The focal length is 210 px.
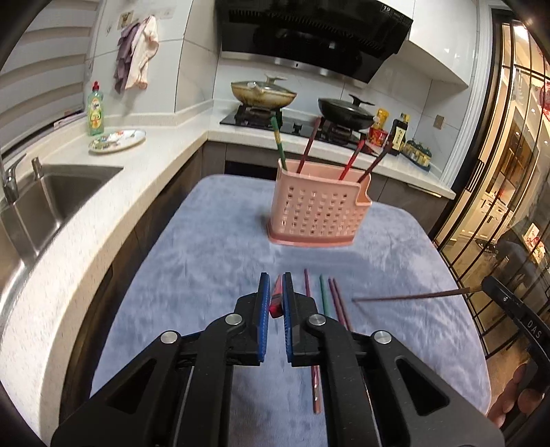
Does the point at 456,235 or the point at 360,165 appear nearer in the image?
the point at 360,165

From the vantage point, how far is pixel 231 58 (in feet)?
3.143

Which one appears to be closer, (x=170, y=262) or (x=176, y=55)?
(x=170, y=262)

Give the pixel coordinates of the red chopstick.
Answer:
[275,302]

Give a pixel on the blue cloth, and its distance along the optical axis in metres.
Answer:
(213, 254), 0.349 metres

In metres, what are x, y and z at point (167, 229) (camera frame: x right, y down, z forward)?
(-0.211, 0.012, 0.374)

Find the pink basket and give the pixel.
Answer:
(318, 215)

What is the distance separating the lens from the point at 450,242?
38.51 inches

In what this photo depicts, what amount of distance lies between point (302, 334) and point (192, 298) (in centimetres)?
25.1

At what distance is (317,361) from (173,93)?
0.857 meters

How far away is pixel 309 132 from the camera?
0.906 m

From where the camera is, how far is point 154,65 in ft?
1.718

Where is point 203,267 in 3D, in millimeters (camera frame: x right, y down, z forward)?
(-117, 71, 322)

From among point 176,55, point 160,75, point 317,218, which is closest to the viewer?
point 317,218

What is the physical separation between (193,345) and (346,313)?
0.948 feet

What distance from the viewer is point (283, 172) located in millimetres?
321

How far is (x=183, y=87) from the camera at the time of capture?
2.164 ft

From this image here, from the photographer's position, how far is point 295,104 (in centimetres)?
116.6

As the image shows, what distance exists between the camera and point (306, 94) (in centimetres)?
112.1

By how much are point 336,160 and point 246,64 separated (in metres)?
0.832
